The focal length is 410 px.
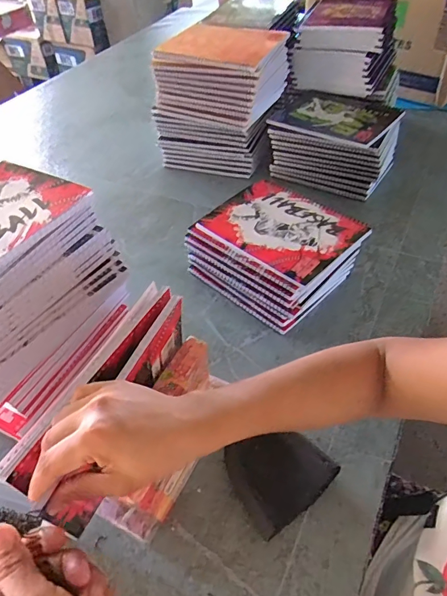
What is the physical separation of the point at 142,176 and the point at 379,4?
2.062ft

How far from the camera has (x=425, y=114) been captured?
100.3cm

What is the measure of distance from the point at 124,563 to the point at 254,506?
13.5cm

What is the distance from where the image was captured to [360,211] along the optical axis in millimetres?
775

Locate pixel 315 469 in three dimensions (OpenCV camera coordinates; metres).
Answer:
(0.092, 0.170, 0.410)

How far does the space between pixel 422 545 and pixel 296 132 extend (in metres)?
0.645

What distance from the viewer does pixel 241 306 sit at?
606 mm

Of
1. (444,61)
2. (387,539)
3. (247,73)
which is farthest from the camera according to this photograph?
(444,61)

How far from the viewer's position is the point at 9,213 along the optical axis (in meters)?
0.390

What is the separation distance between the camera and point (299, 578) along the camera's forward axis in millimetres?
384

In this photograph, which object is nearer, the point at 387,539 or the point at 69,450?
the point at 69,450

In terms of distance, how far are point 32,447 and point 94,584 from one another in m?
0.100

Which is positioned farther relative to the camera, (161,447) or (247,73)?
(247,73)

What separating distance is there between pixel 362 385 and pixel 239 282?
256mm

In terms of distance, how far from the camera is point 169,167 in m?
0.891

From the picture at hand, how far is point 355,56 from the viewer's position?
792 mm

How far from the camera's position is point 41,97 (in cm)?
117.3

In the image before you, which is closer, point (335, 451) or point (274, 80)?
point (335, 451)

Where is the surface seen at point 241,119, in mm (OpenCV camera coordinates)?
(32, -322, 745)

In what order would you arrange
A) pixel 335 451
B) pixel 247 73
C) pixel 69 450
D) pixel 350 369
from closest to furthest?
pixel 69 450, pixel 350 369, pixel 335 451, pixel 247 73

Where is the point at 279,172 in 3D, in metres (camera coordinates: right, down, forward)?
(0.112, -0.252, 0.829)

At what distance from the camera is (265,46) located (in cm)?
79.8

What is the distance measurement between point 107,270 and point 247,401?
218mm
